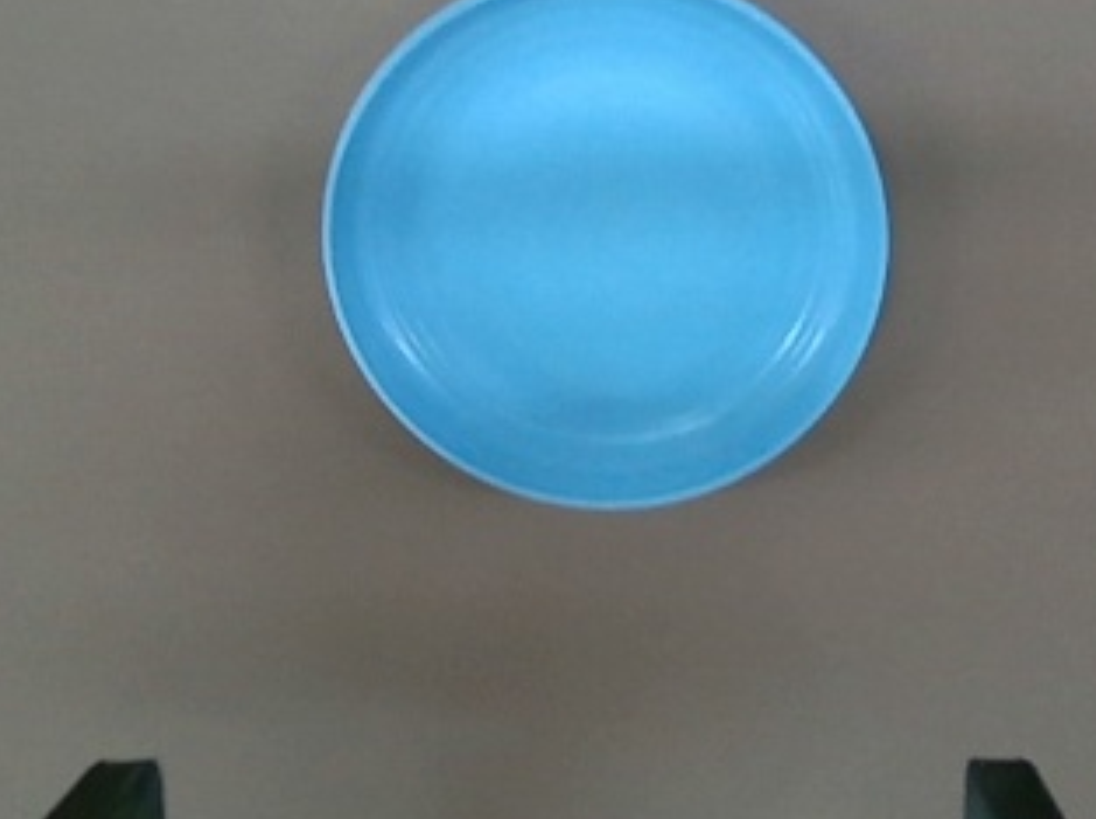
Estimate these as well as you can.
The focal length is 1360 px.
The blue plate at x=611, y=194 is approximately 20 cm in width.
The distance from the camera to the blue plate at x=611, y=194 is 49 cm.
